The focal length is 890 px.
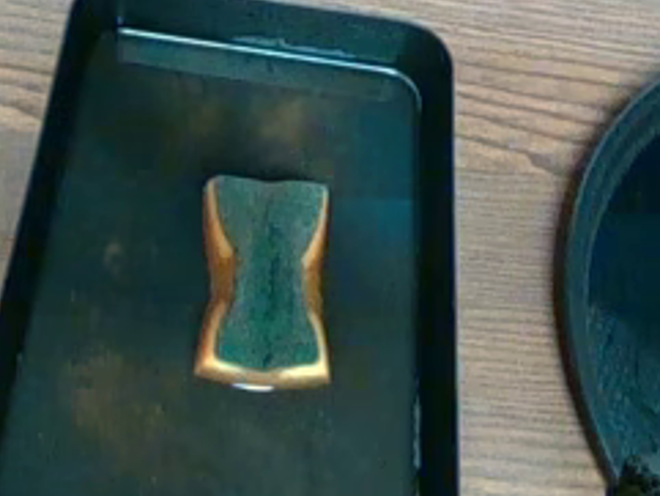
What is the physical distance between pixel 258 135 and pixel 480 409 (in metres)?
0.166

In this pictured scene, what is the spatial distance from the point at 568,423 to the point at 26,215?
0.259 meters

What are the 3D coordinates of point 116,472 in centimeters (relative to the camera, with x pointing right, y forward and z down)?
(-8.8, 36.3, 9.1)

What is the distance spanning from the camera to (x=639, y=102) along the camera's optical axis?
0.476 meters

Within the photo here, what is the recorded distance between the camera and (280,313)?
376 mm

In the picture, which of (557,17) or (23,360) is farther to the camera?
(557,17)

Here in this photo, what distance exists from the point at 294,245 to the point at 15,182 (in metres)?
0.137

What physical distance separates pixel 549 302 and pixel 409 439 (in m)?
0.100

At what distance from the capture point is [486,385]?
1.361 ft

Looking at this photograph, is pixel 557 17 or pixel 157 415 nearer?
pixel 157 415

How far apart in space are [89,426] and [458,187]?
213 millimetres

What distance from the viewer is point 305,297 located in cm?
38.1

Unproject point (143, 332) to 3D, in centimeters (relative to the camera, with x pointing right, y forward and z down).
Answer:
(-8.2, 38.8, 3.7)

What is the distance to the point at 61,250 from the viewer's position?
39.5 centimetres

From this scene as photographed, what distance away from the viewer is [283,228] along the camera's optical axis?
0.388 meters

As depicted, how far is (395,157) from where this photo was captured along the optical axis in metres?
0.450

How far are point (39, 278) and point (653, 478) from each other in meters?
0.337

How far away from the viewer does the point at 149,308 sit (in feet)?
1.290

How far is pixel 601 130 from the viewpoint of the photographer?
1.598 ft

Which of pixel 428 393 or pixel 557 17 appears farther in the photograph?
pixel 557 17

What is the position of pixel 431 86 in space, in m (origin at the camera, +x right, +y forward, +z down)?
(0.051, 0.457, -0.083)
